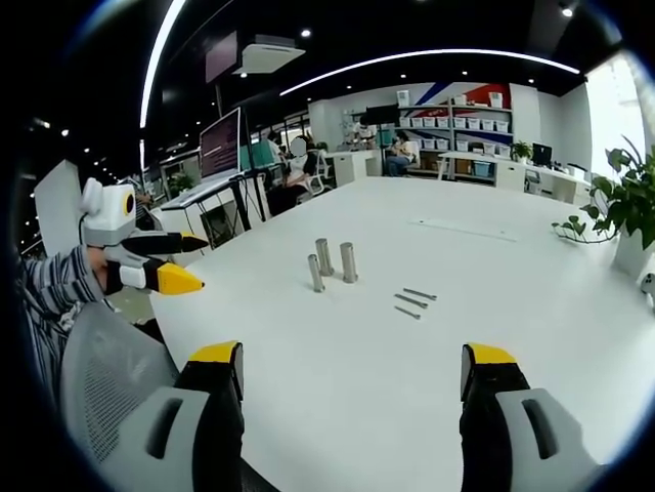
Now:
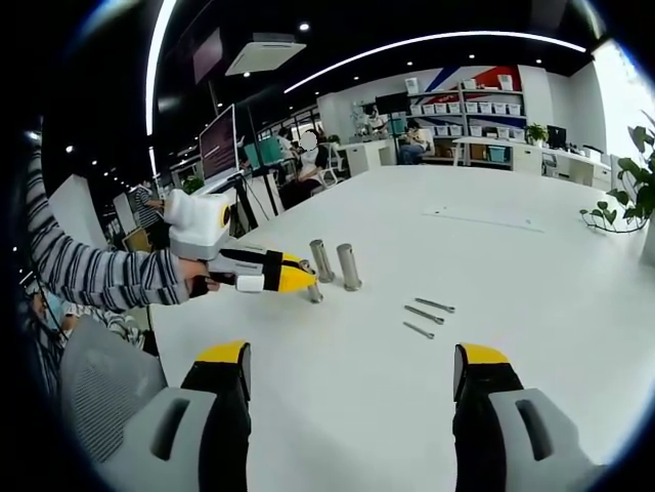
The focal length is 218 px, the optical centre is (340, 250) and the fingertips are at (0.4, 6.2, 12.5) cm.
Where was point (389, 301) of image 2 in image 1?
[382, 292]
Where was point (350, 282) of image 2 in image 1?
[349, 275]
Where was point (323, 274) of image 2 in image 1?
[325, 268]
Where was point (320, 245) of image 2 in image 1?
[325, 243]
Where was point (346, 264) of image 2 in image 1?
[346, 260]
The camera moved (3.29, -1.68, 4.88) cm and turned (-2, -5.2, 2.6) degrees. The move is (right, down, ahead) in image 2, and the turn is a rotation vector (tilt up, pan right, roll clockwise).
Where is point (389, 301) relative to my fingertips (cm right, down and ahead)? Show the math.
In image 1: (382, 292)
Lens distortion: too large to triangulate
Depth by eye ≈ 26.5 cm
Right of the camera ≈ 6.2 cm
Down from the camera ≈ 6.5 cm
From the fingertips = (right, down, depth) - fingertips = (6.2, 6.5, 26.5) - (0.4, 6.2, 12.5) = (5.8, 0.3, 14.0) cm
If I closed now, would that point be between the fingertips? no
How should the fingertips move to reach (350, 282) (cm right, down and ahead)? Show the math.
In image 1: (349, 275)
Lens distortion: small
Without the rotation = (349, 275) rotated by (2, 5.2, -2.6) degrees = (370, 267)
Disparity in x = 370 - 350 = 20 px
Pixels from centre = 370 - 340 = 30 px
Depth = (focal length × move right - pixels from centre × move ahead) / disparity = (218 × 3.29 - 30 × 4.88) / 20 = (717.22 - 146.4) / 20 = 570.82 / 20 = 28.5 cm
Right of the camera = (x - centre x) × depth / focal length = (350 - 340) × 28.5 / 218 = 1.3 cm
Down from the camera = (y - centre y) × depth / focal length = (282 - 250) × 28.5 / 218 = 4.2 cm
From the fingertips = (right, down, depth) - fingertips = (1.3, 4.2, 28.5) - (0.4, 6.2, 12.5) = (0.9, -2.0, 16.0) cm
If I closed now, would that point be between the fingertips? no
